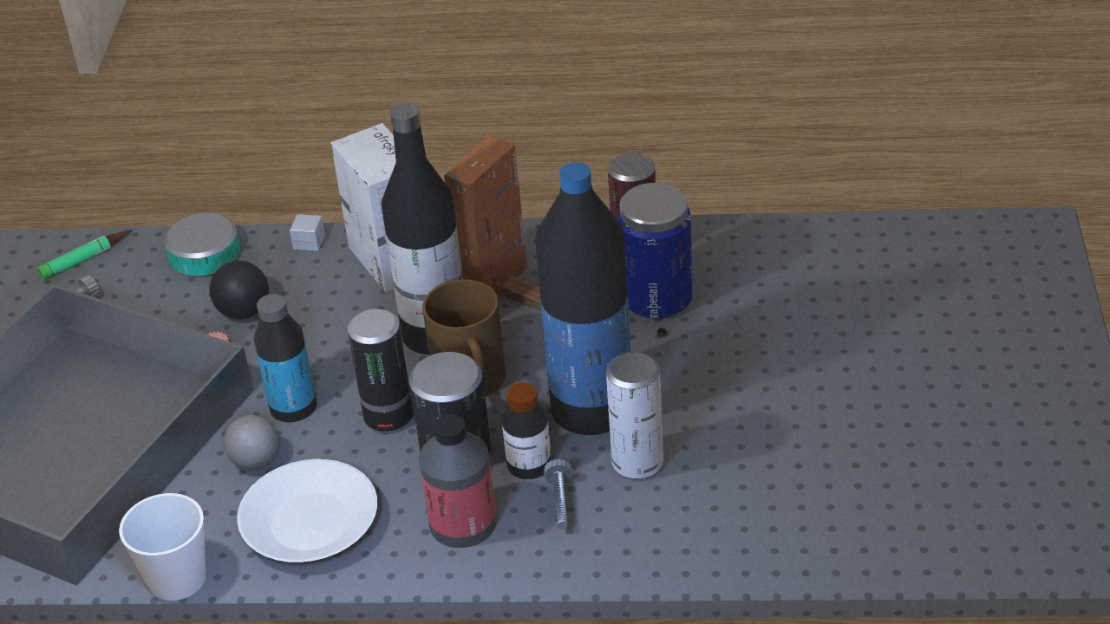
1. Estimate the camera's range to the marker at column 79, row 255. Report lengths in feet.
~7.4 ft
2. Give the depth of the bin at column 100, row 421 relative to the camera. Report lengths in feet.
~6.8 ft
3. Tell me how far into the scene the bottle at column 581, row 301 sits, measured from the camera. Report lengths in feet.
~6.2 ft
4. Please tell me the depth of the spot at pixel column 438, row 537 as seen from the camera. Report lengths in feet.
~6.2 ft
5. From the camera, how far is the spot at pixel column 609, row 510? Report lengths in feet.
~6.3 ft
